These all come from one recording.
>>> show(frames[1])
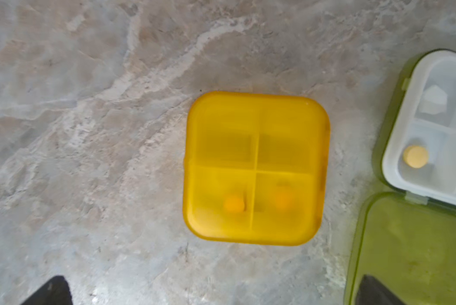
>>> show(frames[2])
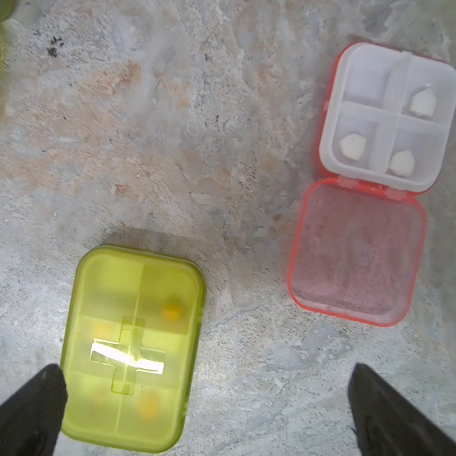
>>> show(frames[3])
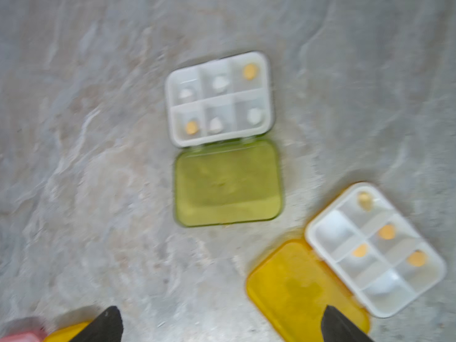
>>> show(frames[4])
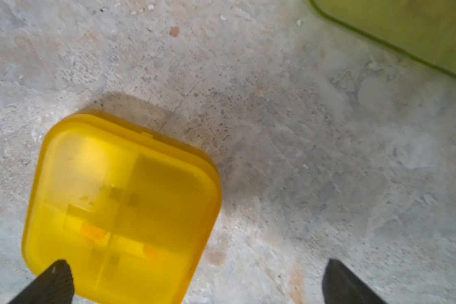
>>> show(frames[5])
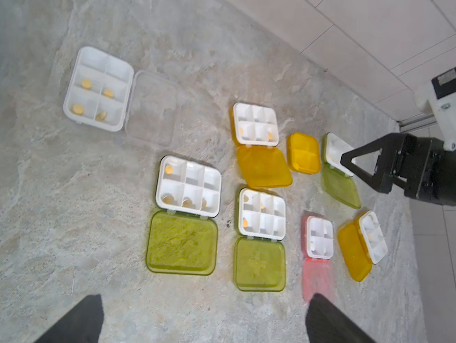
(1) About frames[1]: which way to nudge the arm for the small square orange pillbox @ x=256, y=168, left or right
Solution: Right
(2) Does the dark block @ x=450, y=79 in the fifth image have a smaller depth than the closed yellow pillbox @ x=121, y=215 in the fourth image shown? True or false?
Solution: False
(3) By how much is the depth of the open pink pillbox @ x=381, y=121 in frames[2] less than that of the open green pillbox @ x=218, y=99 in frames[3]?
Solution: 32 mm
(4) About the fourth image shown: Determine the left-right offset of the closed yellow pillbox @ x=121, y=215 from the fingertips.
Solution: 28 mm left
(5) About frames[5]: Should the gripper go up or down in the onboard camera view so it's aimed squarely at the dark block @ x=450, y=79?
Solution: Up
